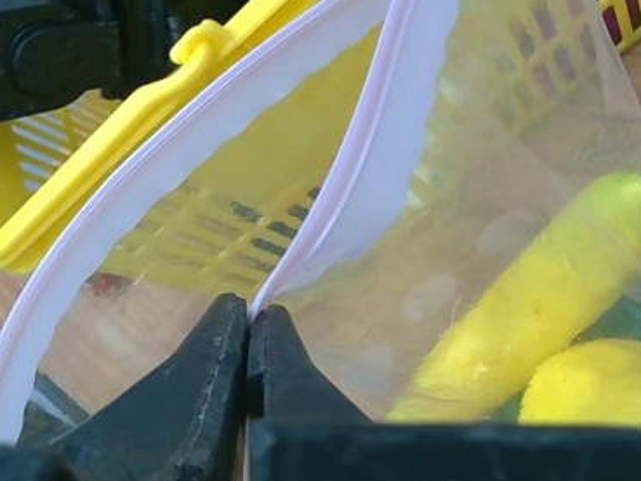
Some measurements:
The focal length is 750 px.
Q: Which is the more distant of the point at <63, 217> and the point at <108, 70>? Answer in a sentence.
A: The point at <108, 70> is more distant.
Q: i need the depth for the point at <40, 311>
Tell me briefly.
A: Looks like 15.8 centimetres.
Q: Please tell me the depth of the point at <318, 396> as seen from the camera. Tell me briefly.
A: Close to 9.4 centimetres.
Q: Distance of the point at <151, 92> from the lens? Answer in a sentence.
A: It's about 29.9 centimetres away.
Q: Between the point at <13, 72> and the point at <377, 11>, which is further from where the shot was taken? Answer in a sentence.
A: I'd go with the point at <13, 72>.
